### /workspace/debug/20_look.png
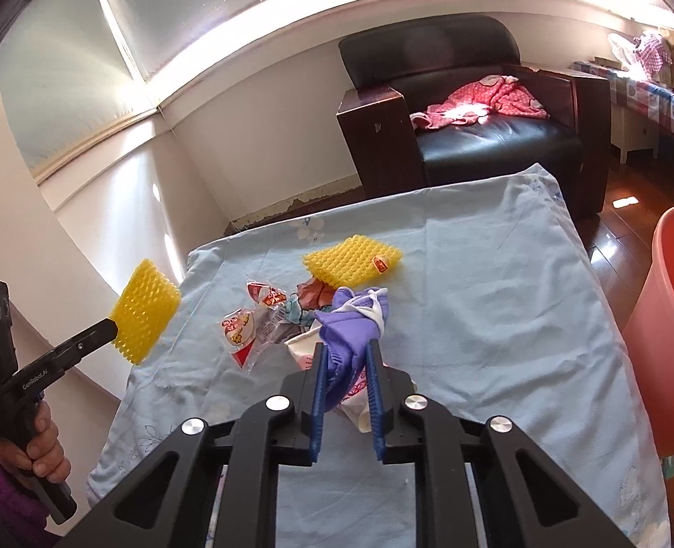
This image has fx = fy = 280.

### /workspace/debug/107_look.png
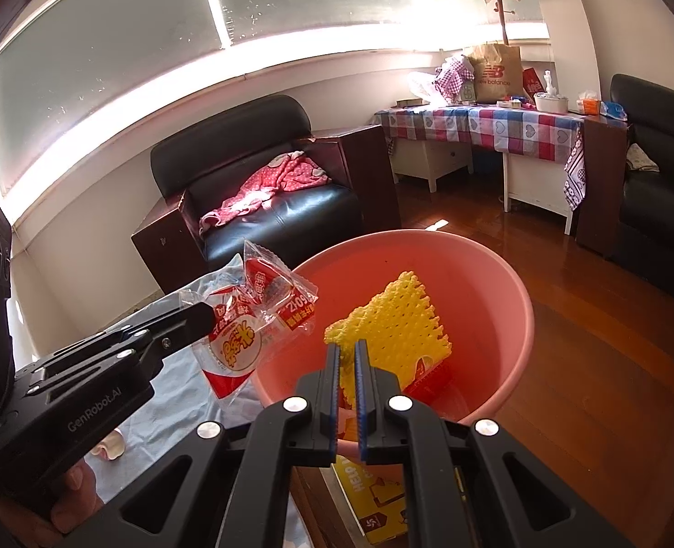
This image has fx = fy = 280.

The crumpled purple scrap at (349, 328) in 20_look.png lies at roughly 137 millimeters from the camera.
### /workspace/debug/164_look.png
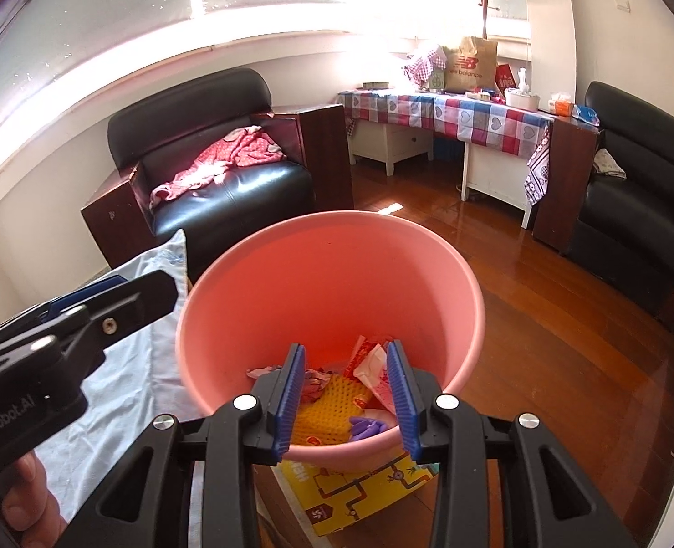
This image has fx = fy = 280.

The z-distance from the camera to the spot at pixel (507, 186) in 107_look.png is 1131 millimeters.
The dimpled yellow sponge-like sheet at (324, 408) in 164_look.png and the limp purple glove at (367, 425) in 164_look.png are 94 millimeters apart.
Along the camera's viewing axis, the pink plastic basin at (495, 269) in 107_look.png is 210 millimeters out.
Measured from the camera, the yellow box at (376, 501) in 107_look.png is 258 millimeters away.
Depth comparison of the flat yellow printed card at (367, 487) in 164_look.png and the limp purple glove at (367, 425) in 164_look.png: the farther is the flat yellow printed card.
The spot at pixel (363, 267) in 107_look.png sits 295 millimeters from the camera.
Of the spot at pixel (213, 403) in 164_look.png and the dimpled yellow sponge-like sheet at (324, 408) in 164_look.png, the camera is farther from the dimpled yellow sponge-like sheet at (324, 408) in 164_look.png.
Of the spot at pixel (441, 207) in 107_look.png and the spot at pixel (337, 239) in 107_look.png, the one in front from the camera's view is the spot at pixel (337, 239) in 107_look.png.
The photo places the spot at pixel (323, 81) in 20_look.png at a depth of 1107 millimeters.
